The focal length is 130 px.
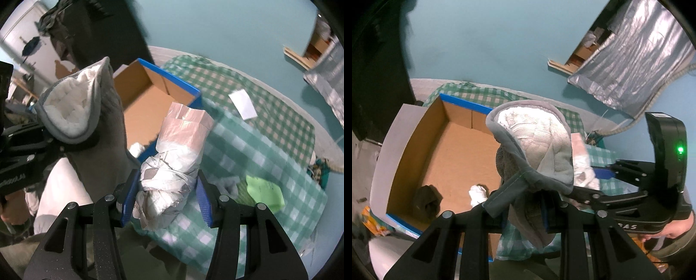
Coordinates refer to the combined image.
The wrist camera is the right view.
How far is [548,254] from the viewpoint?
276 millimetres

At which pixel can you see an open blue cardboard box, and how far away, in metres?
(455, 157), 0.320 metres

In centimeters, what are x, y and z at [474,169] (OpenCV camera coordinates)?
(-12.7, 6.4, 32.5)

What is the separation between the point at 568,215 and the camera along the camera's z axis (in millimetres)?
67

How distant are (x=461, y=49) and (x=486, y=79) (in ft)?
0.941

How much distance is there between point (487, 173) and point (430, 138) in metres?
0.184

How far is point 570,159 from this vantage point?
0.106 m

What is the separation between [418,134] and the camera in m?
0.223

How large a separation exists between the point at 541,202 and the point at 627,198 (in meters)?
0.095

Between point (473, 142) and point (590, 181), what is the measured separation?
0.312 metres

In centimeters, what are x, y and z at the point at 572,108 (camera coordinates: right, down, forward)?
(42.3, -32.0, 105.7)

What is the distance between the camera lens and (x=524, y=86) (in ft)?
2.868

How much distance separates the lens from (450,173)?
297 millimetres

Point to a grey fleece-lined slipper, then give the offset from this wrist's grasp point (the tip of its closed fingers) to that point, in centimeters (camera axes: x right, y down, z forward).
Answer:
(537, 148), offset (1.2, -3.1, -1.8)

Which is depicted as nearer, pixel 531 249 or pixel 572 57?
pixel 531 249

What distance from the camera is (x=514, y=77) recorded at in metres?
0.800

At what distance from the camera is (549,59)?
67.0cm

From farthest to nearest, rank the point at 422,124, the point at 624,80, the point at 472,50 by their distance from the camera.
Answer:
the point at 624,80, the point at 472,50, the point at 422,124

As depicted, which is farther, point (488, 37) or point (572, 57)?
point (572, 57)
